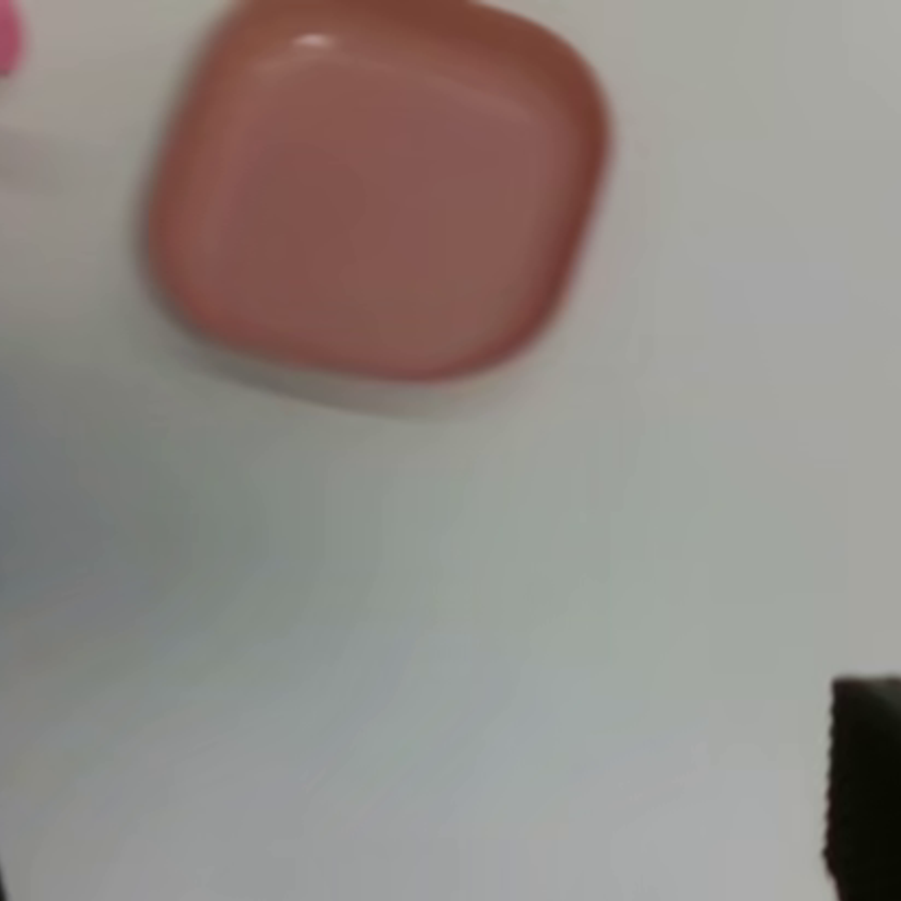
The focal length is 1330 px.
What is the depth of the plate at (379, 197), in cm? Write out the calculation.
Real span: about 14.1 cm
Edges: (162, 141), (589, 221)
Span in the image = sqrt((589 - 162)^2 + (221 - 141)^2) = 434 px
Distance = focal length * real span / span in the image = 1330 * 14.1 / 434 = 43.2 cm
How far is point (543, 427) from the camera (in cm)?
41.5
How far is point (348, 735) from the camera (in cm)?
37.7
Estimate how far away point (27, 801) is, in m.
0.36
